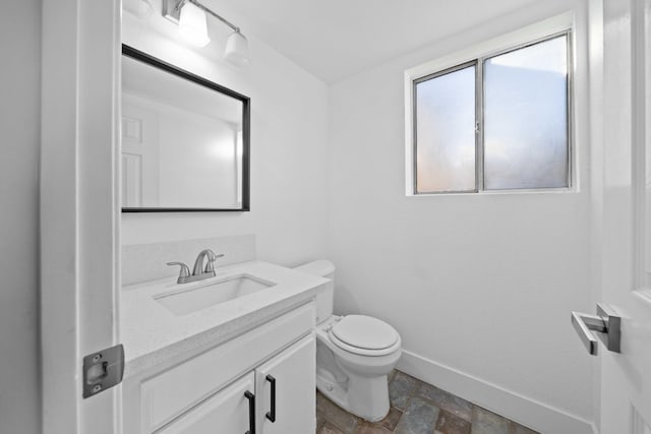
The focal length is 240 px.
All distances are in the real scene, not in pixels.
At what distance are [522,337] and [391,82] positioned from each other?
70.4 inches

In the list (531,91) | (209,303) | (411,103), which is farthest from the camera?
(411,103)

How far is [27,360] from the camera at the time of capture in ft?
0.91

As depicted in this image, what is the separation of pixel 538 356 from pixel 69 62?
196 centimetres

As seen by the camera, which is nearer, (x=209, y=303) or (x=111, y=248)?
(x=111, y=248)

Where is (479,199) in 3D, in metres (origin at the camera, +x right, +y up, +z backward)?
(0.91, 0.10, -1.40)

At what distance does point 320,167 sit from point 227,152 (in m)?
0.83

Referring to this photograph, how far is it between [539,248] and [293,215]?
1454 mm

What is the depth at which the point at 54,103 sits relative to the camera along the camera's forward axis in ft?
0.95

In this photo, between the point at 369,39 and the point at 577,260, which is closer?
the point at 577,260

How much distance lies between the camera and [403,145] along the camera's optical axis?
168cm

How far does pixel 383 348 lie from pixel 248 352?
78 cm

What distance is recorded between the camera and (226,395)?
0.71 m

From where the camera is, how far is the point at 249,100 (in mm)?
1410

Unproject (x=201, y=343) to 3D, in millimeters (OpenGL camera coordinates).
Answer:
(-329, -336, -635)

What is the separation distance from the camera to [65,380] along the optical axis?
296 mm

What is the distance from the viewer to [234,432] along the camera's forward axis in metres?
0.73

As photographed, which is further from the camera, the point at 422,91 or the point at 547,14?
the point at 422,91

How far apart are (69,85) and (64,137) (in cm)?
7

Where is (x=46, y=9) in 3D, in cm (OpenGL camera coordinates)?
(-33, 25, -28)

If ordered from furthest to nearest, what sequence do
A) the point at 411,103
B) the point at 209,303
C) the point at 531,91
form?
the point at 411,103
the point at 531,91
the point at 209,303

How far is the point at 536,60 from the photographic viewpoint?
4.47 ft

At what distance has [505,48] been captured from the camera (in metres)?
1.41
